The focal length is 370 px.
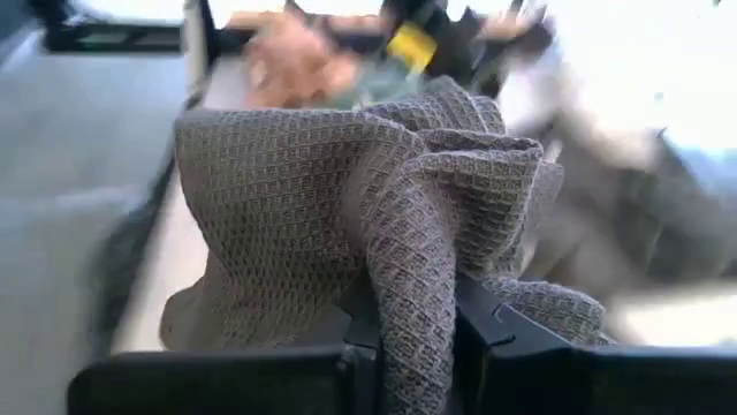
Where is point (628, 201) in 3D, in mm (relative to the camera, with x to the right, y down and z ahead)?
(310, -10, 452)

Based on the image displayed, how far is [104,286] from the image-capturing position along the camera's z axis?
0.392 m

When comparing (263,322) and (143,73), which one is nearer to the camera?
(263,322)

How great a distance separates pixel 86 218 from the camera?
0.438 m

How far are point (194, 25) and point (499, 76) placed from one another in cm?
46.1

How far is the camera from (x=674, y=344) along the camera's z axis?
0.395 m

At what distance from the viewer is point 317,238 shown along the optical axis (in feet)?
0.355

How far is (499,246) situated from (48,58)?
0.802 m

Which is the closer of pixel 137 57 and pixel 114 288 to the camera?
pixel 114 288

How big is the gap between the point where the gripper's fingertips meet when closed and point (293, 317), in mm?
39

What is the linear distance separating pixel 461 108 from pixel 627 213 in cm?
43.7

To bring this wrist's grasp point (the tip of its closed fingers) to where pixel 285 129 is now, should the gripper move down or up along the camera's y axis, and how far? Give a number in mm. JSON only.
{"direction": "up", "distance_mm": 41}

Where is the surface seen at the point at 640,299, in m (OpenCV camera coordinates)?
(0.294, 0.100, 0.408)

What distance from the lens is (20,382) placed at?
0.342m

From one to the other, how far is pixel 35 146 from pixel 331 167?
1.967 feet

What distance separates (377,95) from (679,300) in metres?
0.450

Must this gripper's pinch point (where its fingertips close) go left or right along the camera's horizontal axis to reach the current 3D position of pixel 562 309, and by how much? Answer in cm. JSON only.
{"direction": "right", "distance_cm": 3.9}

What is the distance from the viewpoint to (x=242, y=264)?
116 millimetres

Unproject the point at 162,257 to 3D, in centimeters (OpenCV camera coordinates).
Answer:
(-23.8, 5.5, 41.5)

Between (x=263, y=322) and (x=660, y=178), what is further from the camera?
(x=660, y=178)

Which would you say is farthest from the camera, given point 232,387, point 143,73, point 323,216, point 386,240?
point 143,73

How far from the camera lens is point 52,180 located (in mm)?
468

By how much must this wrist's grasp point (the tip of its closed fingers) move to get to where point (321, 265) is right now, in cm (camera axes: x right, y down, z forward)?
(-2.6, -0.2, 0.1)

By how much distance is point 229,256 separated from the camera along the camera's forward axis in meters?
0.116

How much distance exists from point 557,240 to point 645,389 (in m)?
0.415

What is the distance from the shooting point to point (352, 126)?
0.331 ft

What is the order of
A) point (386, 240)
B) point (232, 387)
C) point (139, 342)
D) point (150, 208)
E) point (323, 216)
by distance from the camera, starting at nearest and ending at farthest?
point (232, 387) → point (386, 240) → point (323, 216) → point (139, 342) → point (150, 208)
